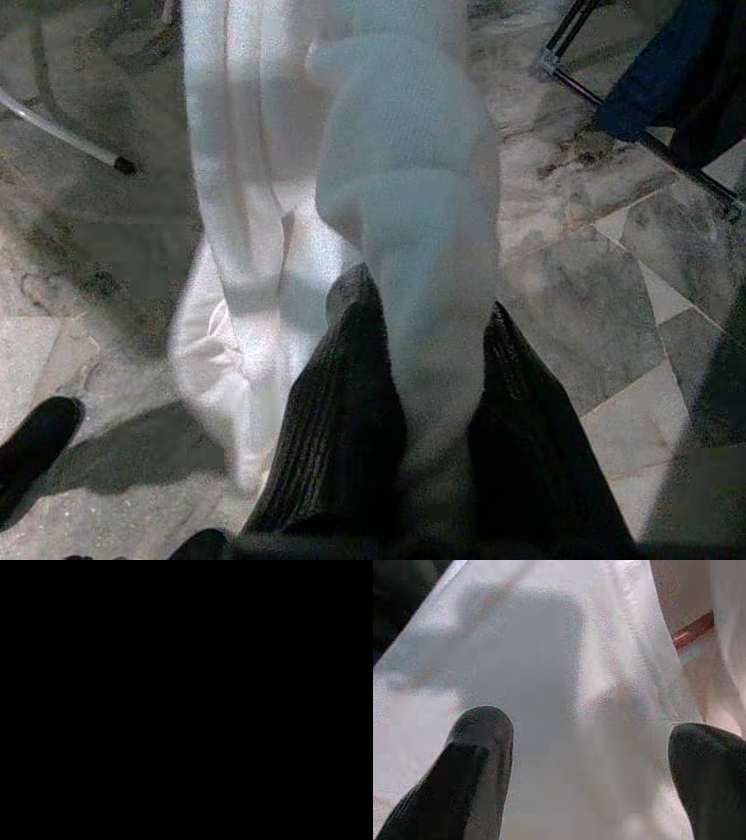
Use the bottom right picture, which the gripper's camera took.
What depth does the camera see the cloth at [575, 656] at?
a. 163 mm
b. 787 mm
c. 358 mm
a
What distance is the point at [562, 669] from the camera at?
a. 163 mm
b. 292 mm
a
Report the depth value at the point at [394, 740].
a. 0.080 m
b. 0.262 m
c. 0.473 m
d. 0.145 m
d
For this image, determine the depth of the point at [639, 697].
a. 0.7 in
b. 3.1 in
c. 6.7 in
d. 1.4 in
c
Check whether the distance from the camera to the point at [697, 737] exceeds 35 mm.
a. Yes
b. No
a
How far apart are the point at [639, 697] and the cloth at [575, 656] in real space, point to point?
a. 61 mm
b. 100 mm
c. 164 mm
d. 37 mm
d
